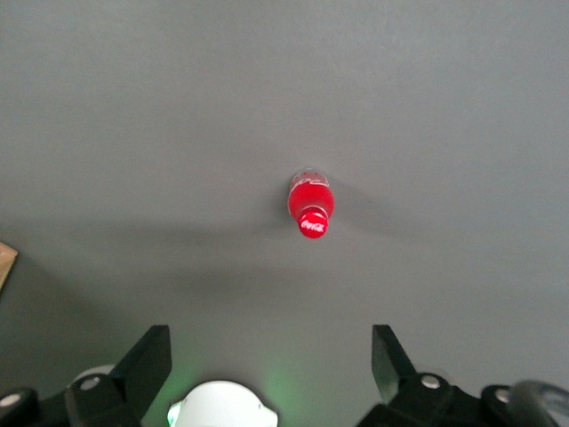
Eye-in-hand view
What is the distance between the camera and point (80, 232) in inches?
Answer:
20.0 inches.
Determine whether the coke bottle is positioned farther from the camera than point (197, 22). True or false?
Answer:
False.
Who's closer to the camera, point (140, 85) or point (36, 371)?
Answer:
Point (140, 85).
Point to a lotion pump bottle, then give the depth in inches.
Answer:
Lotion pump bottle not visible.
